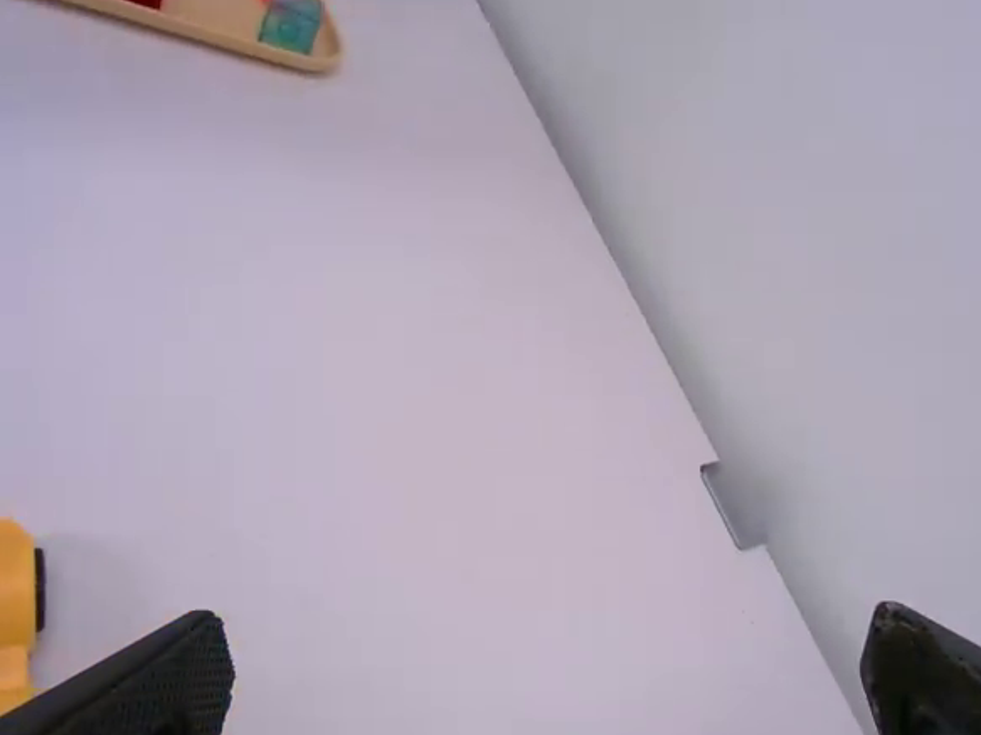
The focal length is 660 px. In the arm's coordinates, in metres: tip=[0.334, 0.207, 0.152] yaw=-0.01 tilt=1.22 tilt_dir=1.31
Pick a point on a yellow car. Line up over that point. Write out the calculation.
Yellow car: pixel (14, 606)
Going straight down, the gripper lands: below the image
Gap right in the image: about -0.079 m
Gap up in the image: about 0.041 m
Image right, in the arm's axes = (cos(yaw), sin(yaw)) = (cos(-0.01), sin(-0.01)) = (1.000, -0.010)
Image up, in the arm's axes = (-sin(yaw), cos(yaw)) = (0.010, 1.000)
Move = gap right * image right + gap up * image up = -0.079 * (1.000, -0.010) + 0.041 * (0.010, 1.000) = (-0.079, 0.042) m
New position = tip + move = (0.334, 0.207) + (-0.079, 0.042) = (0.255, 0.249) m
Distance to move = sqrt((-0.079)^2 + 0.042^2) = 0.089 m
Lined up already (within 0.02 m)? 0.089 >= 0.02, so no
